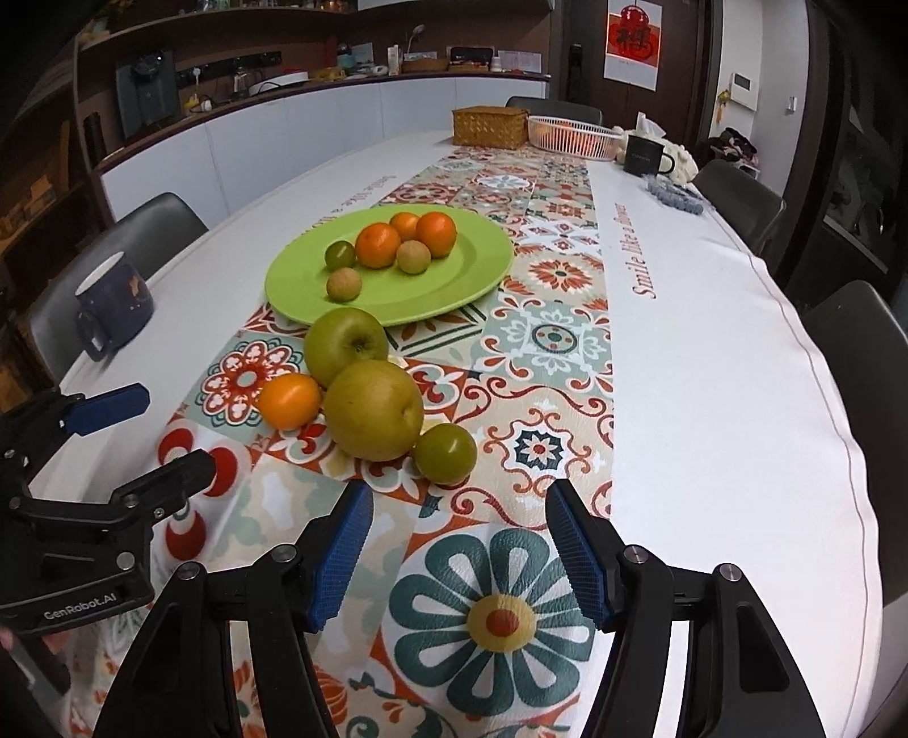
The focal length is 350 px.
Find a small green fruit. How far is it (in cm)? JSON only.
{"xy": [446, 453], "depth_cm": 15.9}
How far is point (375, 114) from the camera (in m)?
1.437
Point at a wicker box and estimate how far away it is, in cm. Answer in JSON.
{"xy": [491, 126], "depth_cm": 65.0}
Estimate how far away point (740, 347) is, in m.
0.245
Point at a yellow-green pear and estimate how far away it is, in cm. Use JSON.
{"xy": [375, 418], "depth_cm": 15.1}
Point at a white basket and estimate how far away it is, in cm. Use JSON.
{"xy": [574, 137], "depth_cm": 63.3}
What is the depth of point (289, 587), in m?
0.067
